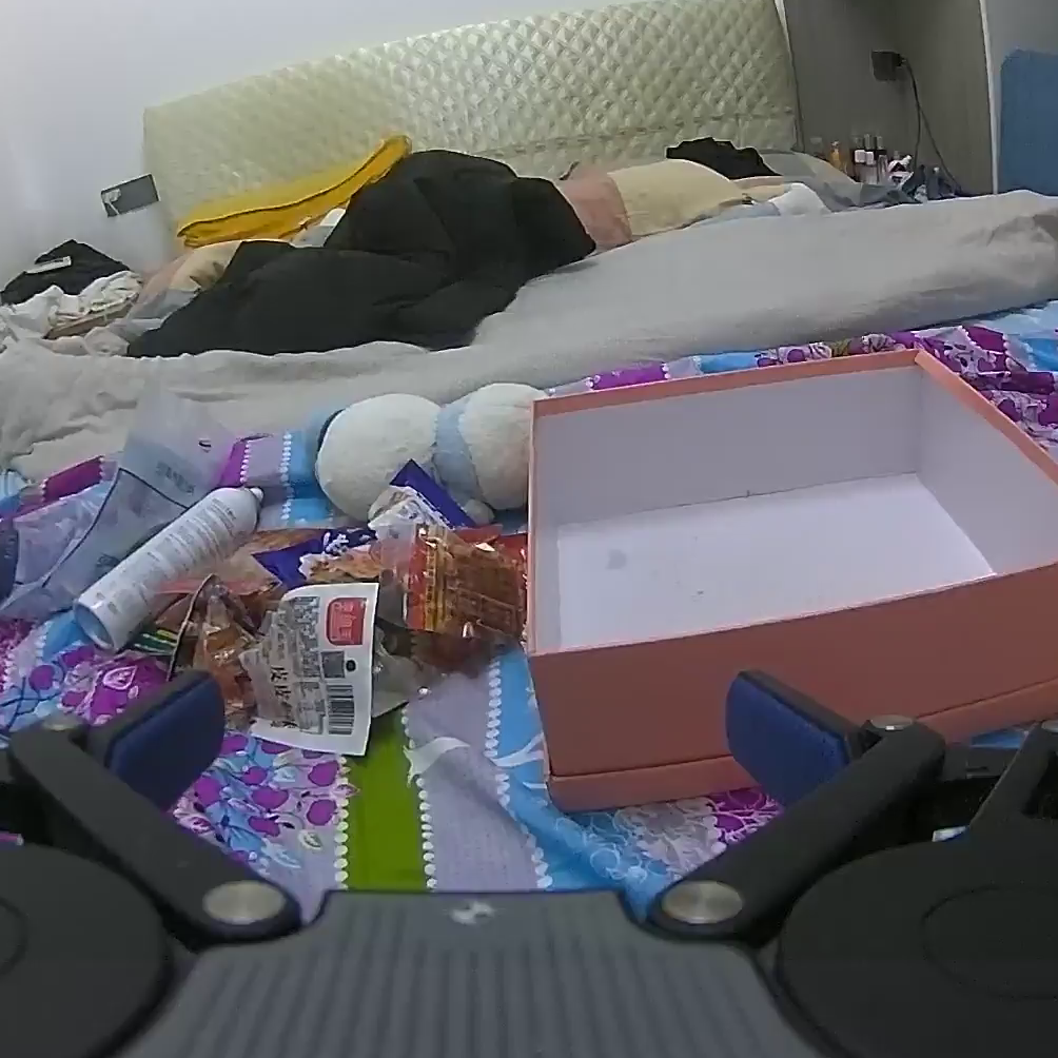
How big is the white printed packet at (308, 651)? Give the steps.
True span ~ 11.0 cm
Edge pixels: (304, 748), (312, 586)
Span in the image = sqrt((312 - 304)**2 + (748 - 586)**2) = 162 px
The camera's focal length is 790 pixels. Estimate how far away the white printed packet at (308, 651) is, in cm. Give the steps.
Distance from the camera = focal length * true span / span in the image = 790 * 11.0 / 162 = 53.6 cm
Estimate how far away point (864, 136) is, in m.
1.97
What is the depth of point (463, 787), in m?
0.44
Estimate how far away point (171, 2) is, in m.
1.78
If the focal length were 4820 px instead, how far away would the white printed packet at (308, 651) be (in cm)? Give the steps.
Distance from the camera = focal length * true span / span in the image = 4820 * 11.0 / 162 = 327.3 cm
